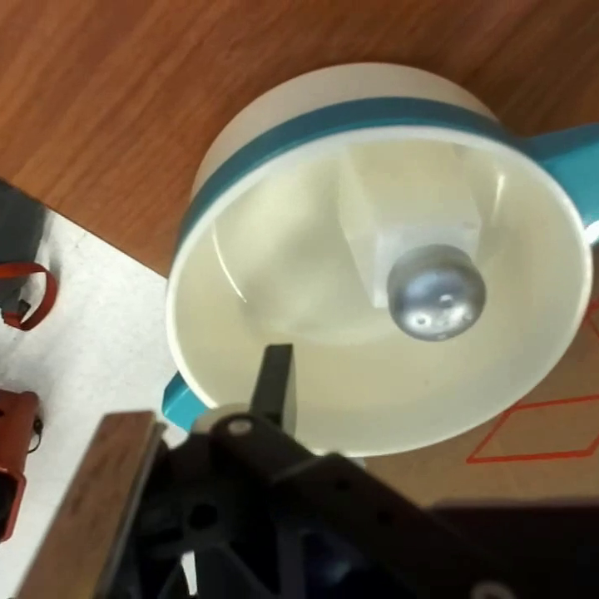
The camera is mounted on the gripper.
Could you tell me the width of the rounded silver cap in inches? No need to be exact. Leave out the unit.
1
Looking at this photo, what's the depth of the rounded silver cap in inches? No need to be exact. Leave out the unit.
6
